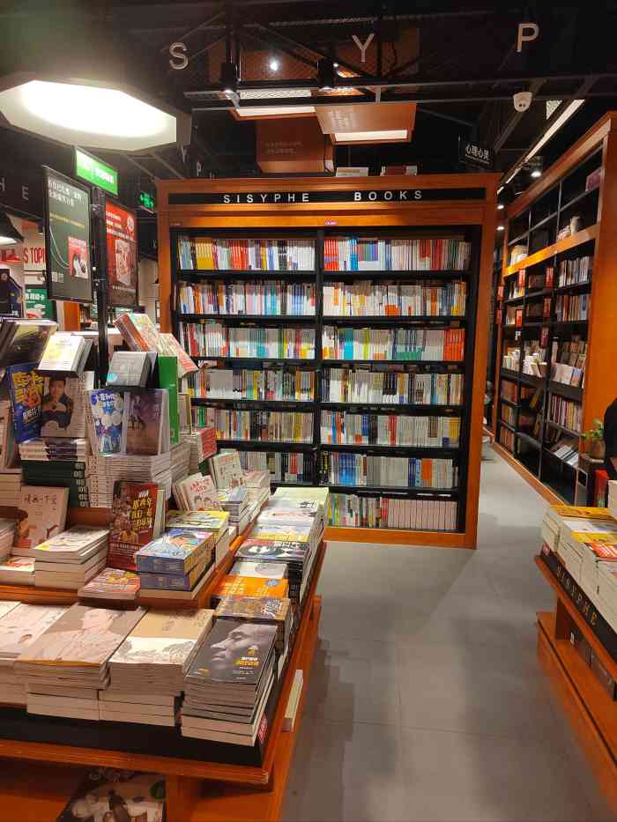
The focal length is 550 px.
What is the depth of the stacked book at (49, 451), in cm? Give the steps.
Edge pixels: (18, 448), (88, 449)
Physical span ≈ 25.3 cm
Span in pixels = √((88 − 18)² + (449 − 448)²) = 70 px
Depth = focal length × physical span ÷ span in pixels = 550 × 25.3 ÷ 70 = 198.8 cm
